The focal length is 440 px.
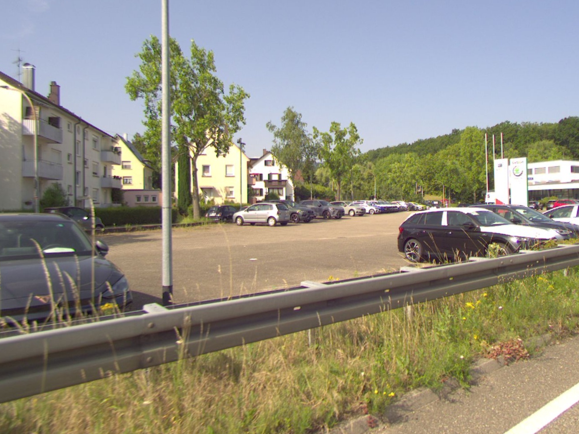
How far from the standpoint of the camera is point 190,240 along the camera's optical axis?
1839cm

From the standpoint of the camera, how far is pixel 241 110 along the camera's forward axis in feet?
90.7

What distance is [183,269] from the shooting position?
10.8 metres

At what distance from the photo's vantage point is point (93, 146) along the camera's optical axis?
47.2 m

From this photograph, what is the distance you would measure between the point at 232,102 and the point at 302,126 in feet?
56.7

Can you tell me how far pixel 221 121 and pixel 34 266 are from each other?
95.3 ft

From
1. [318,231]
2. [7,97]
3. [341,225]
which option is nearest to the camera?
[318,231]

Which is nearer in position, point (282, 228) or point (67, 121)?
point (282, 228)

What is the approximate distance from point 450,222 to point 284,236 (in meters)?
9.89

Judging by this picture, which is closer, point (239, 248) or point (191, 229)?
point (239, 248)

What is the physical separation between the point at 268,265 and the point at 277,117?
1345 inches

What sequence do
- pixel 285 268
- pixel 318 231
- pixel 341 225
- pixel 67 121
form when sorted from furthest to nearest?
pixel 67 121
pixel 341 225
pixel 318 231
pixel 285 268

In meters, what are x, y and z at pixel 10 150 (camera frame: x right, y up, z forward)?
(-18.91, 4.39, 31.27)

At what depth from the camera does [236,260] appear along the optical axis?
1218cm

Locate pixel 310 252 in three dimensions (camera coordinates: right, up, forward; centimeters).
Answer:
(66, -108, 1392)

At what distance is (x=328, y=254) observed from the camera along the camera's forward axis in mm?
13572

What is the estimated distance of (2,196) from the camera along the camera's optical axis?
31293 millimetres

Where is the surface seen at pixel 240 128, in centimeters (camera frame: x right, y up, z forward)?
(-311, 546, 2852)

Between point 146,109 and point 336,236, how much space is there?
661 inches

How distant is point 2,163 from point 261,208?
59.7ft

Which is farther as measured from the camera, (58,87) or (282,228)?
(58,87)

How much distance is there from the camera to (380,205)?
5584 centimetres

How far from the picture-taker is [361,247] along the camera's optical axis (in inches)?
598
